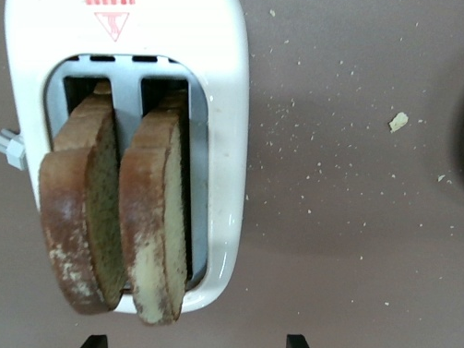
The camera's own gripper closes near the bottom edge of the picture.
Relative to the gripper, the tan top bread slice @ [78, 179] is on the left.
